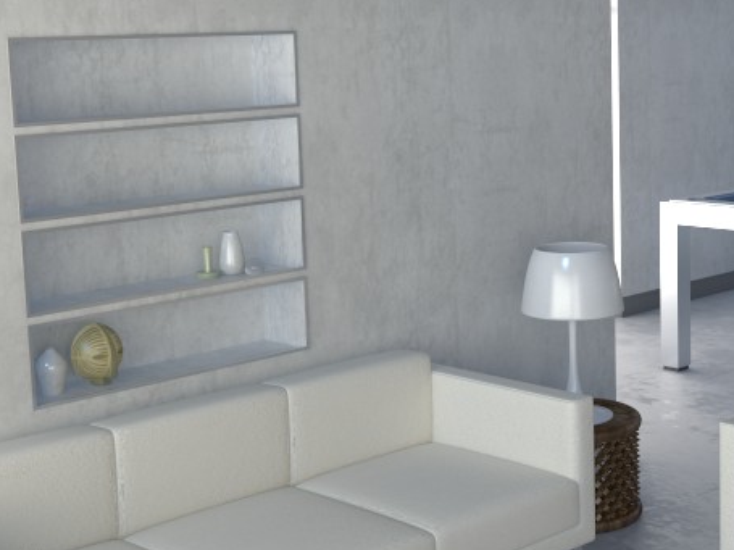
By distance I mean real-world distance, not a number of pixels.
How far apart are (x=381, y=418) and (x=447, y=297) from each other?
0.64 m

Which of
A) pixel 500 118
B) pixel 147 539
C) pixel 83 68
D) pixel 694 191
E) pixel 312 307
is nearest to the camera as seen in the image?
pixel 147 539

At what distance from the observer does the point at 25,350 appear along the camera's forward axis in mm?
3876

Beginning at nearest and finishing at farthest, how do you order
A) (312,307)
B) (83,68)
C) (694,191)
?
(83,68)
(312,307)
(694,191)

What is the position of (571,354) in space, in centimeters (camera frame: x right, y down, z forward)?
(69, 27, 481)

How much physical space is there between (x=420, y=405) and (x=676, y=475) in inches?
50.4

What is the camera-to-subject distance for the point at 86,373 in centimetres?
411

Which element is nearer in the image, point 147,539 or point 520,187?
point 147,539

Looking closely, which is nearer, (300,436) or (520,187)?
(300,436)

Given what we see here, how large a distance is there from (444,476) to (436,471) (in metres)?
0.05

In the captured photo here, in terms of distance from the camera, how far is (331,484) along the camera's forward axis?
4.17 m

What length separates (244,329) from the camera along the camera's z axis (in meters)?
4.61

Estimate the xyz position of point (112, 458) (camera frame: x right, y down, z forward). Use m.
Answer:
(-0.66, 0.48, 3.81)

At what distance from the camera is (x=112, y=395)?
160 inches

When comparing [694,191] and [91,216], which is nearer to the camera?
[91,216]

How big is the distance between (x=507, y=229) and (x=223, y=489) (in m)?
1.53

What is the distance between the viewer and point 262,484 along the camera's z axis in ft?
13.6

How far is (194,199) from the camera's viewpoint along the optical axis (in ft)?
13.7

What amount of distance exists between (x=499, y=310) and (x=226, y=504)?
142cm

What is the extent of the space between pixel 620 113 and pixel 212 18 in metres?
4.21

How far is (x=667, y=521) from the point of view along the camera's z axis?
4.79m

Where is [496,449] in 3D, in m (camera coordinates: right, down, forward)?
(0.40, 0.53, 4.37)

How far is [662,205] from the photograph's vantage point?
22.0 ft
